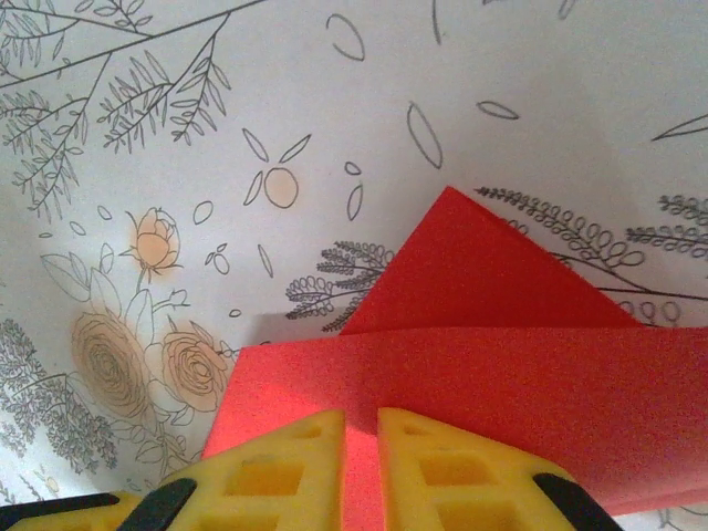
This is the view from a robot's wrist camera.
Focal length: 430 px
> Which way should you move, and how far in each direction, so you point directly at the thin red paper at (611, 409)? Use meters.
right: 0.041 metres, up: 0.020 metres
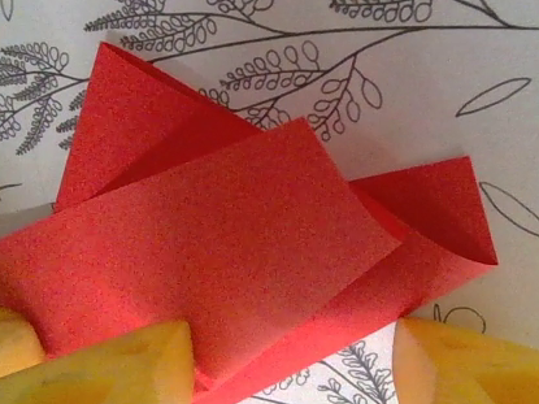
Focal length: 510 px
> Which way should you move, and how far in each direction, so you point directly at the thin red paper at (234, 242)? Use meters.
left: 0.011 metres, up: 0.019 metres
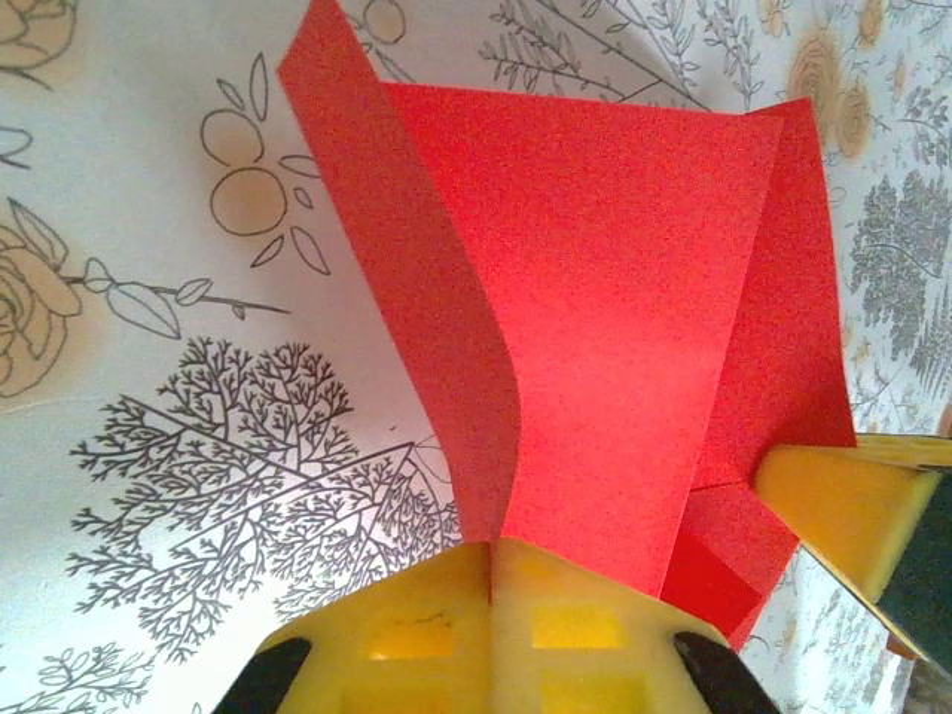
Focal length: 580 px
> Which way should you move, and how far in each direction, so you point directly at the thin red paper at (606, 219)? Use meters.
right: 0.024 metres, up: 0.046 metres
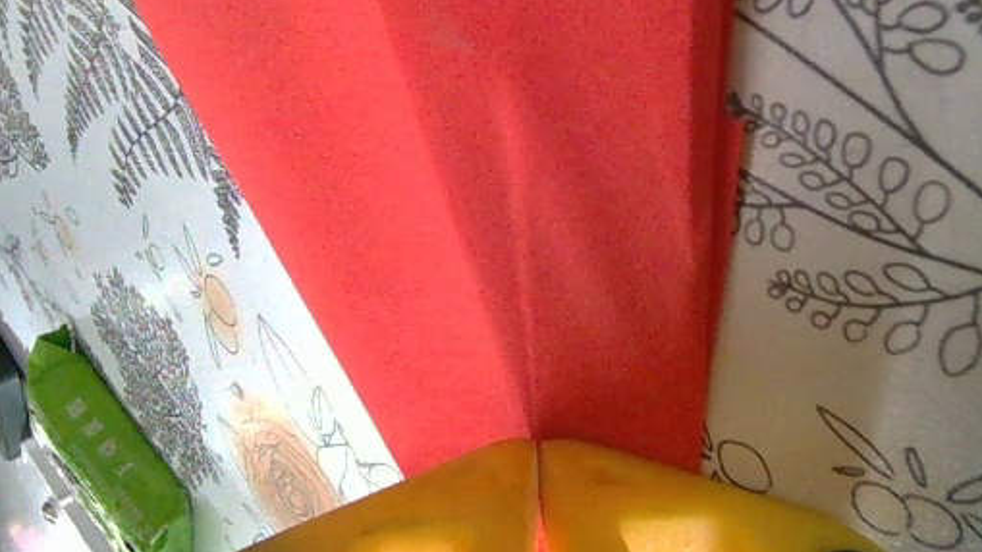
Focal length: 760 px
> Which way should you move, and how far in each direction, so you point directly at the small green packet at (134, 493)? Use meters.
left: 0.108 metres, down: 0.085 metres
